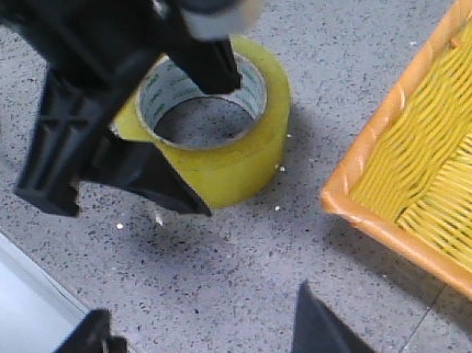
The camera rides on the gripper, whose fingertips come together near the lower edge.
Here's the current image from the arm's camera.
Q: Gripper fingertips — closer to the yellow basket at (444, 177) or the tape?
A: The tape
